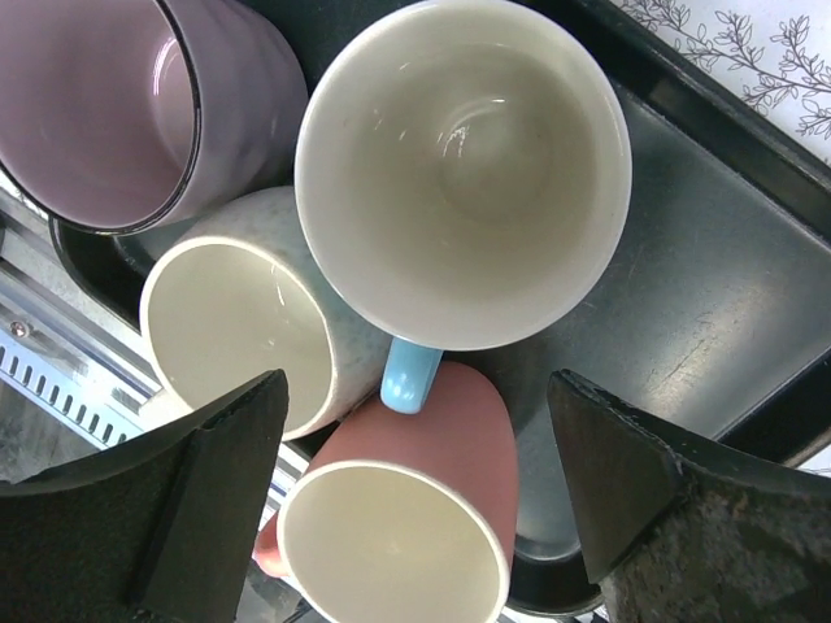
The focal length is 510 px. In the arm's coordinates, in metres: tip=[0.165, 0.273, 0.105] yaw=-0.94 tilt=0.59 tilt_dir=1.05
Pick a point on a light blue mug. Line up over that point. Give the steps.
Light blue mug: pixel (462, 168)
Going straight down, the gripper lands at: (419, 378)
Gap right in the picture: about -0.004 m
Gap up in the picture: about 0.055 m
Picture right, in the arm's axes = (cos(yaw), sin(yaw)) = (cos(-0.94), sin(-0.94)) = (0.590, -0.808)
Picture up, in the arm's axes = (-sin(yaw), cos(yaw)) = (0.808, 0.590)
Move = gap right * picture right + gap up * picture up = -0.004 * (0.590, -0.808) + 0.055 * (0.808, 0.590) = (0.042, 0.036) m
Target = tip + move = (0.165, 0.273) + (0.042, 0.036) = (0.207, 0.309) m
Distance to move = sqrt(0.042^2 + 0.036^2) = 0.055 m
Lined up before the move (within 0.02 m)? 0.055 >= 0.02, so no
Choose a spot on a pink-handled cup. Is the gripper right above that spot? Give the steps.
Pink-handled cup: pixel (394, 528)
Going straight down, the gripper lands at: (419, 378)
Gap right in the picture: about -0.021 m
Gap up in the picture: about -0.090 m
Picture right, in the arm's axes = (cos(yaw), sin(yaw)) = (cos(-0.94), sin(-0.94)) = (0.590, -0.808)
Picture up, in the arm's axes = (-sin(yaw), cos(yaw)) = (0.808, 0.590)
Move = gap right * picture right + gap up * picture up = -0.021 * (0.590, -0.808) + (-0.090) * (0.808, 0.590) = (-0.085, -0.036) m
Target = tip + move = (0.165, 0.273) + (-0.085, -0.036) = (0.080, 0.237) m
Distance to move = sqrt((-0.085)^2 + (-0.036)^2) = 0.092 m
Lined up (within 0.02 m)? 0.092 >= 0.02, so no
